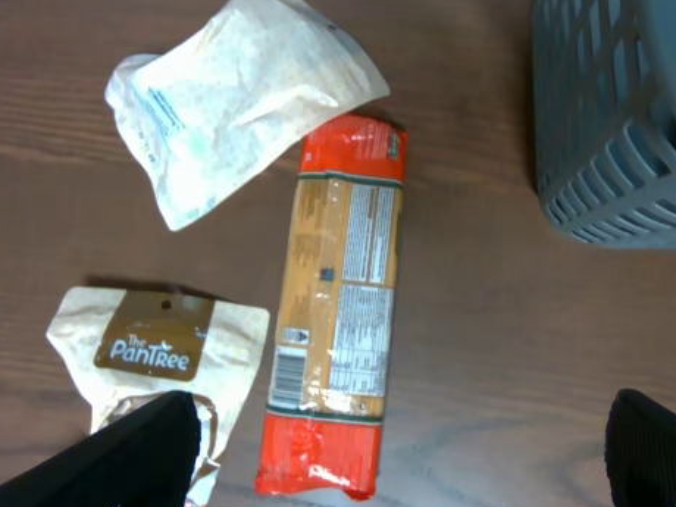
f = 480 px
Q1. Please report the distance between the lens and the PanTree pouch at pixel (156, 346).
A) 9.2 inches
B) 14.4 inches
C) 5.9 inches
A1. B) 14.4 inches

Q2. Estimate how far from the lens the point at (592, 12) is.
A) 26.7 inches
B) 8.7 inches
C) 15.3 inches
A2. B) 8.7 inches

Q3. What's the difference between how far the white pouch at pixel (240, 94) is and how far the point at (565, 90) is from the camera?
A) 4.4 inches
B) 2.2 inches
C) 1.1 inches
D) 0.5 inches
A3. A) 4.4 inches

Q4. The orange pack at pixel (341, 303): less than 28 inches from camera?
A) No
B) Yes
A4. B) Yes

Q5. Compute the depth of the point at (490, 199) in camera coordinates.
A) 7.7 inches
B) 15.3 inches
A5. B) 15.3 inches

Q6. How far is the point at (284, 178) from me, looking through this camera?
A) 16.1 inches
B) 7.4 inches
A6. A) 16.1 inches

